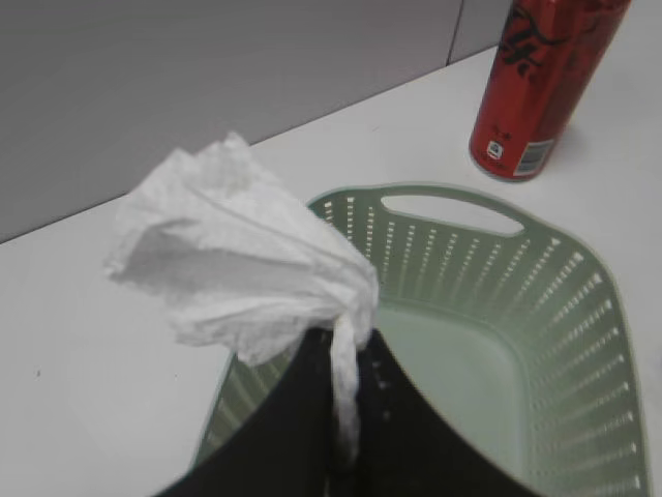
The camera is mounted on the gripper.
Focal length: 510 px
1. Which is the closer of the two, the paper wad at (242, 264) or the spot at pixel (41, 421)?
the paper wad at (242, 264)
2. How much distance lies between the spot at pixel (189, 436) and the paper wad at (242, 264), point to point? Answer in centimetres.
19.4cm
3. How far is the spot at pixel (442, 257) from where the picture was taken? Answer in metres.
0.255m
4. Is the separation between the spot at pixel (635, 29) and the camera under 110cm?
yes
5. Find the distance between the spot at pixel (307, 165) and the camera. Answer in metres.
0.367m
